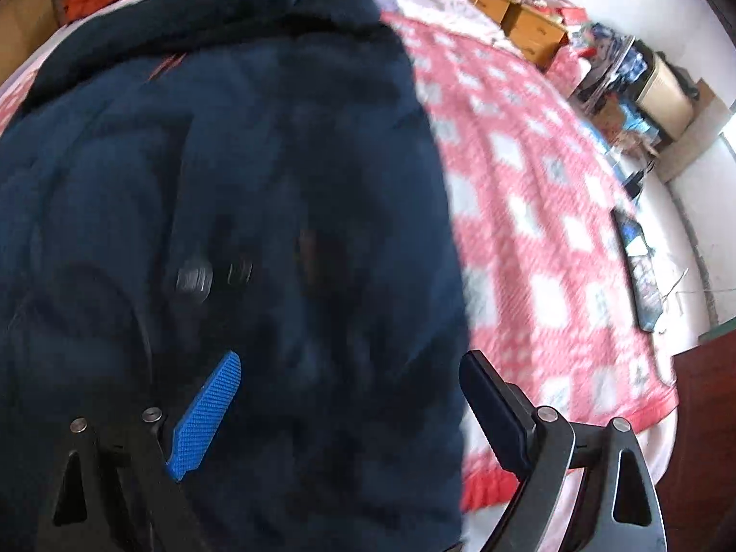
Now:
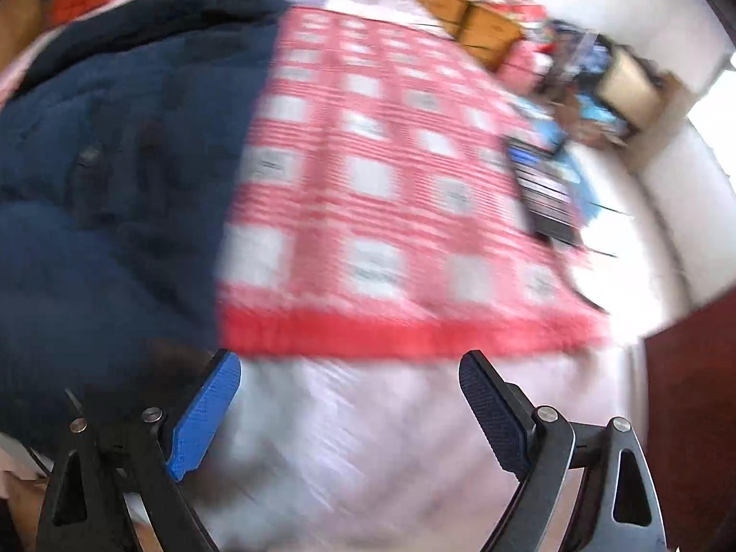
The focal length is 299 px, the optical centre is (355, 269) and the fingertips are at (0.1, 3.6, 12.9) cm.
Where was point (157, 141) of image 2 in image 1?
[343, 281]
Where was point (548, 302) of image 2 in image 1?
[643, 390]
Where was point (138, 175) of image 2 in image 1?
[330, 348]
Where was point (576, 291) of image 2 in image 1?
[658, 375]
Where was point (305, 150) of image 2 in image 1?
[494, 268]
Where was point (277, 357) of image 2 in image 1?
[493, 505]
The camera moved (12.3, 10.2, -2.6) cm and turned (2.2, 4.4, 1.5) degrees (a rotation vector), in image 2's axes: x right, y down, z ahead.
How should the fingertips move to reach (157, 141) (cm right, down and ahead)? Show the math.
In image 1: (343, 281)
Lens distortion: too large to triangulate
Depth ≈ 16.2 cm
Right of the camera ≈ -13.9 cm
Down from the camera ≈ -9.0 cm
From the fingertips = (right, down, depth) - fingertips = (-13.9, -9.0, 16.2) - (0.1, 3.6, 12.9) = (-14.0, -12.6, 3.3) cm
Would the fingertips close on that exact spot? no
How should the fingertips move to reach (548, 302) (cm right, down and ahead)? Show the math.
In image 1: (643, 390)
Lens distortion: too large to triangulate
Depth ≈ 22.9 cm
Right of the camera ≈ 17.5 cm
Down from the camera ≈ 2.9 cm
From the fingertips = (right, down, depth) - fingertips = (17.5, 2.9, 22.9) - (0.1, 3.6, 12.9) = (17.4, -0.7, 10.0) cm
Would the fingertips close on that exact spot? no
